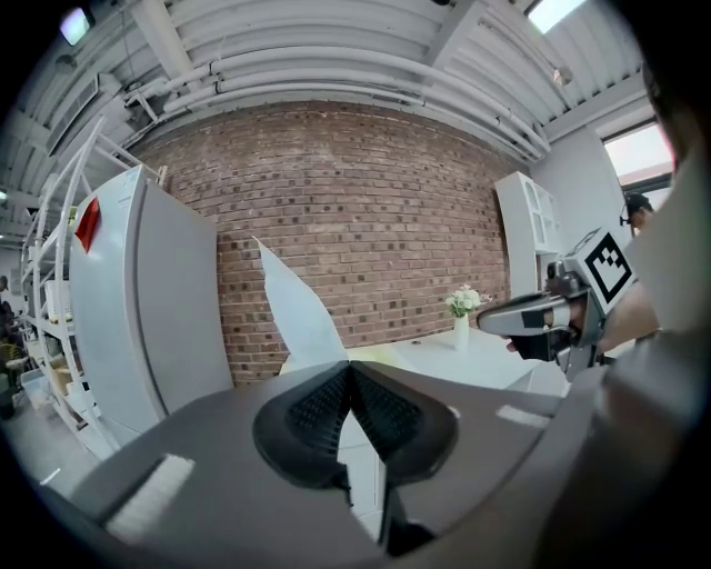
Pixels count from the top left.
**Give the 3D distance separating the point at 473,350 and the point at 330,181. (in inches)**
Roughly 49.1 in in a straight line.

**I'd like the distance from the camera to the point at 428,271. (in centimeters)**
Approximately 105.1 cm.

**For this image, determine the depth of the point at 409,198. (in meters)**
Its depth is about 1.027 m.

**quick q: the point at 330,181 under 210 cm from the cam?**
Yes

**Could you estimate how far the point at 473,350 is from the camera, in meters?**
Around 0.717 m.

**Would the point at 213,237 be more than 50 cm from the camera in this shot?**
Yes

